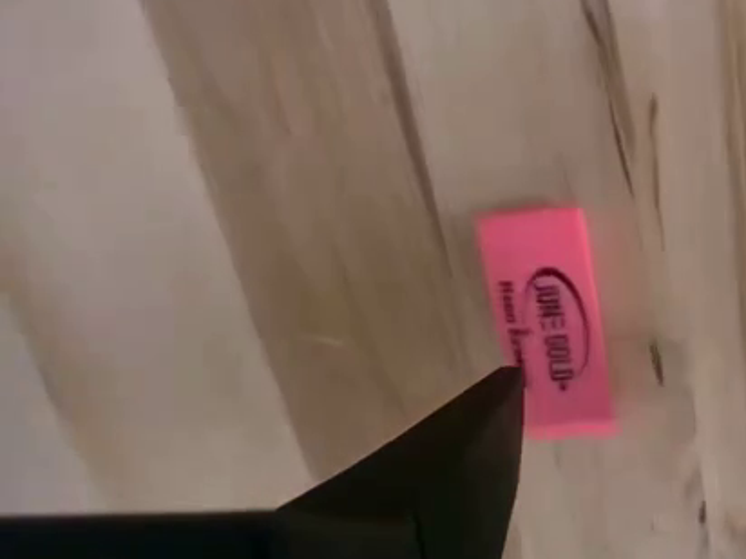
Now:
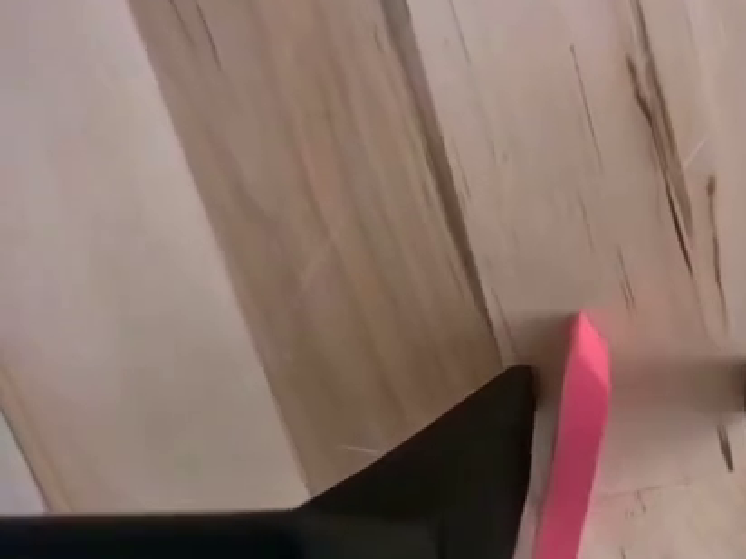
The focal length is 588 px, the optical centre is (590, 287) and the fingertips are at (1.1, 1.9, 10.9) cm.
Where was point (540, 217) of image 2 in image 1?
[488, 125]
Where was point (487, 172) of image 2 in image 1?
[441, 79]
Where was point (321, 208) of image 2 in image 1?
[284, 108]
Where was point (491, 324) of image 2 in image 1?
[439, 223]
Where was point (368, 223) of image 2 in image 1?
[330, 126]
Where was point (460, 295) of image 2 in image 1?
[412, 198]
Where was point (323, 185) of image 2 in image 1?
[289, 89]
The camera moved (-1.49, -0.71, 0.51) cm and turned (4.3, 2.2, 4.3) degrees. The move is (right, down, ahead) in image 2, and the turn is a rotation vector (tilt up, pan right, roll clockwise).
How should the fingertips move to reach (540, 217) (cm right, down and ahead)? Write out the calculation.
Same point in image 1: (488, 125)
Lens distortion: small
With the camera's turn undone = (488, 125) rotated by (-4.3, -2.2, -4.3) degrees = (456, 179)
Parallax in x = 456 − 540 = -84 px
Pixels from centre = 456 − 590 = -134 px
Depth = (focal length × move right − pixels from centre × move ahead) ÷ parallax = (588 × (-1.49) − (-134) × 0.51) ÷ (-84) = (-876.12 − (-68.34)) ÷ (-84) = -807.78 ÷ (-84) = 9.6 cm
Right of the camera = (x − centre x) × depth ÷ focal length = (540 − 590) × 9.6 ÷ 588 = -0.8 cm
Down from the camera = (y − centre y) × depth ÷ focal length = (217 − 287) × 9.6 ÷ 588 = -1.1 cm
From the fingertips = (right, down, depth) − fingertips = (-0.8, -1.1, 9.6) − (1.1, 1.9, 10.9) = (-1.9, -3.0, -1.3) cm
Between the fingers? no
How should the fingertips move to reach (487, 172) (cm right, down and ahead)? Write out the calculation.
Same point in image 1: (441, 79)
Lens distortion: small
With the camera's turn undone = (441, 79) rotated by (-4.3, -2.2, -4.3) degrees = (407, 138)
Parallax in x = 407 − 487 = -80 px
Pixels from centre = 407 − 590 = -183 px
Depth = (focal length × move right − pixels from centre × move ahead) ÷ parallax = (588 × (-1.49) − (-183) × 0.51) ÷ (-80) = (-876.12 − (-93.33)) ÷ (-80) = -782.79 ÷ (-80) = 9.8 cm
Right of the camera = (x − centre x) × depth ÷ focal length = (487 − 590) × 9.8 ÷ 588 = -1.7 cm
Down from the camera = (y − centre y) × depth ÷ focal length = (172 − 287) × 9.8 ÷ 588 = -1.9 cm
From the fingertips = (right, down, depth) − fingertips = (-1.7, -1.9, 9.8) − (1.1, 1.9, 10.9) = (-2.8, -3.8, -1.1) cm
Between the fingers? no
